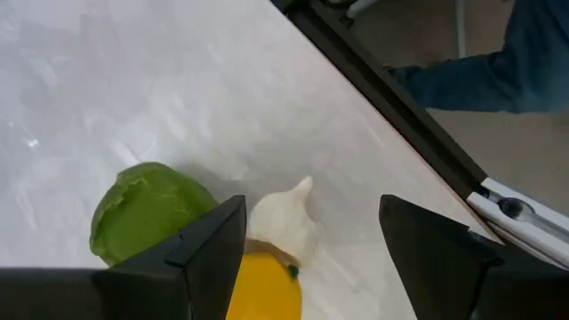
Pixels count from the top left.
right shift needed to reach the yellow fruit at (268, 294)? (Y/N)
N.
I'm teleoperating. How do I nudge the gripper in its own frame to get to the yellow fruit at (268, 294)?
Left by 1.9 cm, down by 4.5 cm and forward by 0.6 cm.
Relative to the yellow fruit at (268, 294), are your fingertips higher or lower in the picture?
Higher.
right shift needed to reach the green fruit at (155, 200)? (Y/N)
N.
